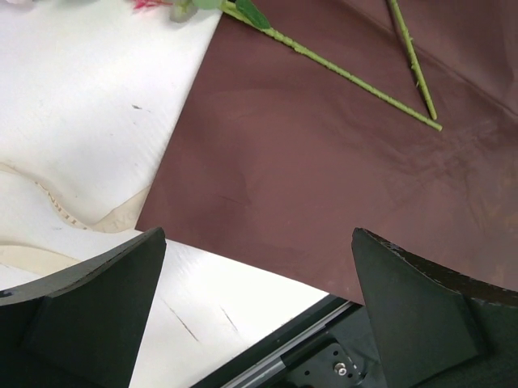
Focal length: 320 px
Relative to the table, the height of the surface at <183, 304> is 0 mm.
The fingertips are 160 mm off the table.
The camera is 299 mm above the table.
